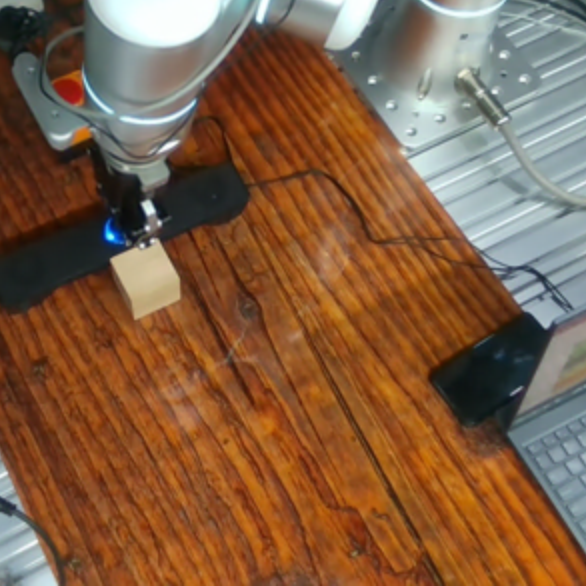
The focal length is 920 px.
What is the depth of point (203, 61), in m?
0.687
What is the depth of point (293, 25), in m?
0.738
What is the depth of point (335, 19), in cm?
72.0
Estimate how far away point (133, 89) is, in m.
0.690
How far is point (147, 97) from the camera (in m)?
0.698
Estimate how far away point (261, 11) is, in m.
0.732
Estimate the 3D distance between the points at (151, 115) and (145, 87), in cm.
4.1
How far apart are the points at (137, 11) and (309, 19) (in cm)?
17.4
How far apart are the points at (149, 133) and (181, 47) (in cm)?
12.3
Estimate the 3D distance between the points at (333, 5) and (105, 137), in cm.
21.8
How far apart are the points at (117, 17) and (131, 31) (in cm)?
1.3
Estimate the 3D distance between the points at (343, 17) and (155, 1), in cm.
18.0
